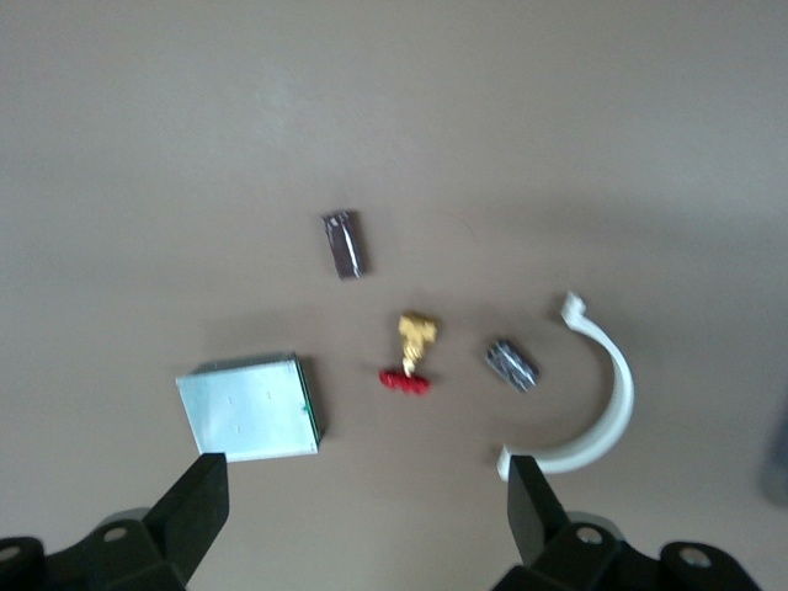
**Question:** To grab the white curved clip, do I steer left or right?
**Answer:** right

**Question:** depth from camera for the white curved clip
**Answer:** 18.6 inches

